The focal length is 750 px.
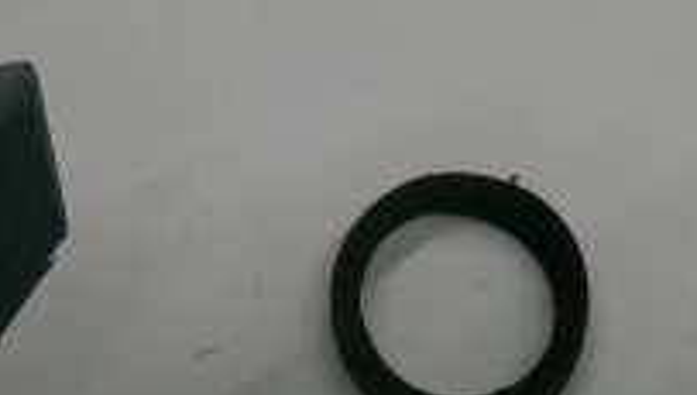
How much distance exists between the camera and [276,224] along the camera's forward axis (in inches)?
5.47

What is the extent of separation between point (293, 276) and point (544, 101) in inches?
2.61

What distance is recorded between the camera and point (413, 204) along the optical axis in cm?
13.5

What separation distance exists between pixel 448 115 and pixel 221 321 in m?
0.062

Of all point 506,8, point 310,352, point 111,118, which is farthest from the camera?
point 506,8

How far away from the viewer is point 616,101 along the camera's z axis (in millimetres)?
157

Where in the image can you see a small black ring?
(458, 303)

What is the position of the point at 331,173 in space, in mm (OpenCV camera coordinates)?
(-3, -5, 146)

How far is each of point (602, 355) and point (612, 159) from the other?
0.043 m

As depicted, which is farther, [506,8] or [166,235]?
[506,8]

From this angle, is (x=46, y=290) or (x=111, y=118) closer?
(x=46, y=290)

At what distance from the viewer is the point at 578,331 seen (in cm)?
12.2

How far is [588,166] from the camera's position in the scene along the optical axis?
14.7 cm

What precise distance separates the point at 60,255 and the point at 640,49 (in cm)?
13.0

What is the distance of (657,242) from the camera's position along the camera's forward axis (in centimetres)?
13.7

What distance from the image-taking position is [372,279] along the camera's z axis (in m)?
0.132

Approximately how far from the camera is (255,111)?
0.507 ft

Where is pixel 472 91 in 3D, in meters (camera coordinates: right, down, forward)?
(0.027, -0.023, 0.158)
